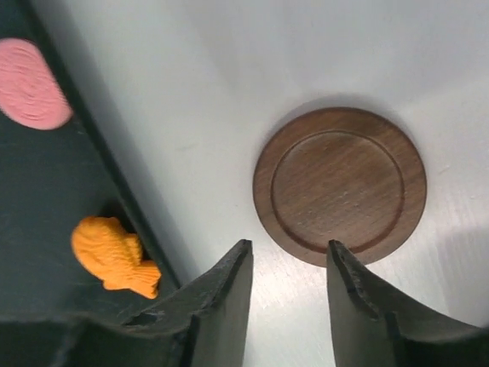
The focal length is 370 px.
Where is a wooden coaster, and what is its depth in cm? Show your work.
Position in the image: (339, 180)
Edges: (254, 191), (425, 181)
Size in pixels = √((425 − 254)² + (191 − 181)²) = 171 px
Actual size ≈ 8.6 cm
Depth = focal length × actual size / size in pixels = 370 × 8.6 / 171 = 18.6 cm
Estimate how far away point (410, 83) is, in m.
0.167
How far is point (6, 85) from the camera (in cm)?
18.3
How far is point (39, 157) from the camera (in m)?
0.206
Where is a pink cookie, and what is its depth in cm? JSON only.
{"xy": [20, 84], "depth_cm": 18.1}
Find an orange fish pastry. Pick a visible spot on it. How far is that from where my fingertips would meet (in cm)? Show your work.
Where the fingertips would meet: pixel (289, 246), depth ≈ 14.9 cm
Orange fish pastry: pixel (106, 247), depth ≈ 20.6 cm
Forward = object depth − fingertip depth = 20.6 − 14.9 = 5.7 cm
Right of the fingertips ≈ -10.4 cm
Down from the fingertips ≈ 0.7 cm
Straight-line distance = √(forward² + right² + down²) = √(5.7² + (-10.4)² + 0.7²) = 11.9 cm
